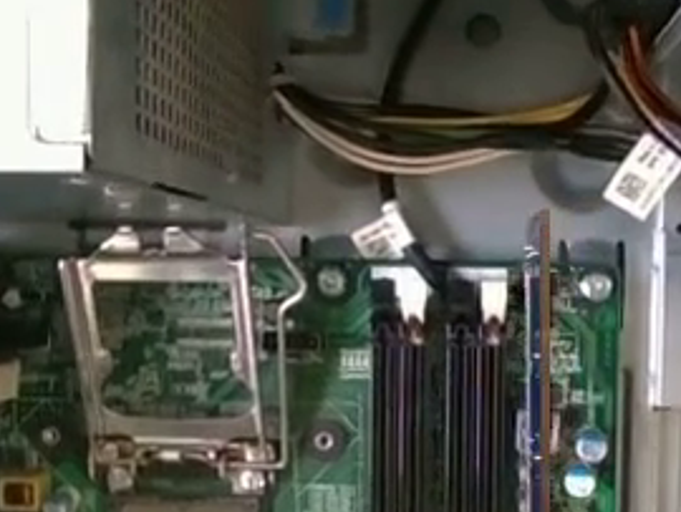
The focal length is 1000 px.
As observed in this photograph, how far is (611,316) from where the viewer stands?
0.265m

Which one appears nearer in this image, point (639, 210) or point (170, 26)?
point (170, 26)

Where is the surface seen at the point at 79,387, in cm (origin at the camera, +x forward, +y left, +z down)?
(28.0, 7.0, 3.6)

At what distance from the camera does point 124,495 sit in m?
0.276

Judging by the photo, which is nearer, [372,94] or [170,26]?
[170,26]

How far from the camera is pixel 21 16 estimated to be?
5.33 inches

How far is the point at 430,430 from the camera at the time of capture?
263mm

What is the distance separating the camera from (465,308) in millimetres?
254

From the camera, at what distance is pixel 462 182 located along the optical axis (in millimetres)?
279

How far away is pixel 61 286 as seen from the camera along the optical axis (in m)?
0.257

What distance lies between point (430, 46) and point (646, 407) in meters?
0.118

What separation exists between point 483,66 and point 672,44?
7.6 cm

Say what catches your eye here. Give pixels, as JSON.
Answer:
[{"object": "thin dark circuit-board ram", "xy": [535, 437]}]

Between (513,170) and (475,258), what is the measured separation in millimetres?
27

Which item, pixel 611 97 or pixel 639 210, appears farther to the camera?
pixel 611 97

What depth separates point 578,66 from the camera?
27.6 centimetres

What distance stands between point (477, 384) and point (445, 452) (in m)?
0.020

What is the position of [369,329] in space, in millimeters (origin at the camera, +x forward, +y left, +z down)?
(267, -8, 20)
